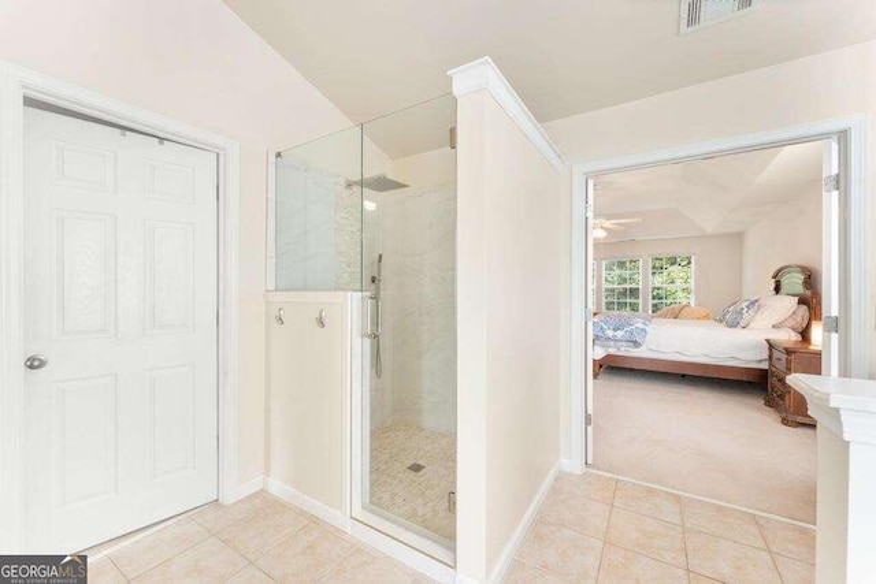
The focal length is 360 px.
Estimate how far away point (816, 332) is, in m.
3.494
